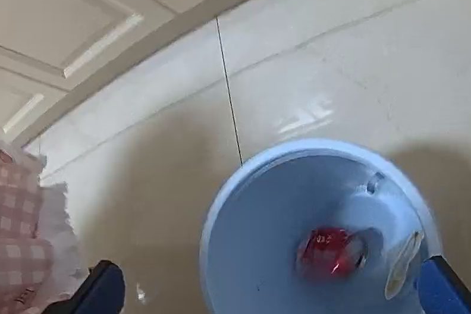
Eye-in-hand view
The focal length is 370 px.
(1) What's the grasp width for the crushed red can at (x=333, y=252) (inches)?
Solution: 4.1 in, roughly.
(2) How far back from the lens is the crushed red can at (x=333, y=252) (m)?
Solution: Approximately 0.533 m.
